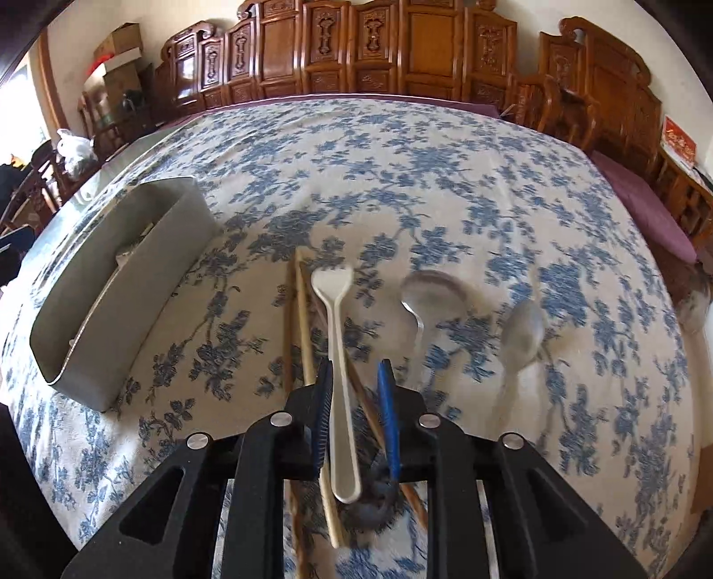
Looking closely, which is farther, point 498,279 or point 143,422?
point 498,279

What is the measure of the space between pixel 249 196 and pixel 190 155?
0.262m

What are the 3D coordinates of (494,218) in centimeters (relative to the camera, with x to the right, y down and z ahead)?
(12.7, -7.5, 21.9)

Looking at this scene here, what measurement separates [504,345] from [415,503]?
101 mm

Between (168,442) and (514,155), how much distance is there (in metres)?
0.490

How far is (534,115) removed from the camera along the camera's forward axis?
0.472m

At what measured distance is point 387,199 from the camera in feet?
0.776

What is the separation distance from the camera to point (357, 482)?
10.9cm

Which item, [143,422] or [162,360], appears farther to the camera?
[162,360]

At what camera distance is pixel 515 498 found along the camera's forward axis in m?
0.046

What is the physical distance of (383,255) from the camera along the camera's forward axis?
197 mm

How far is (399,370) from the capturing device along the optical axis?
0.480 ft

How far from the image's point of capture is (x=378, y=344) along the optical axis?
0.156 meters

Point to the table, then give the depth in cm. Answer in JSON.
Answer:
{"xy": [446, 178], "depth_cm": 25.5}

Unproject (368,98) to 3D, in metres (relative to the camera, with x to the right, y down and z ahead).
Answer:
(0.052, -0.779, 0.846)

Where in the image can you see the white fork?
[334,356]

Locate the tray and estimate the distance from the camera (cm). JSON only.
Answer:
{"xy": [129, 285], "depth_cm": 14.1}

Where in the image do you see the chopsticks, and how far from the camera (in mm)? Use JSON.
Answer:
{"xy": [305, 331], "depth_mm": 160}

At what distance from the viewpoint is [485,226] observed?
8.39 inches

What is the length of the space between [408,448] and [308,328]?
0.343 ft

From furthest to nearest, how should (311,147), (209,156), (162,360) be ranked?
(209,156) → (311,147) → (162,360)
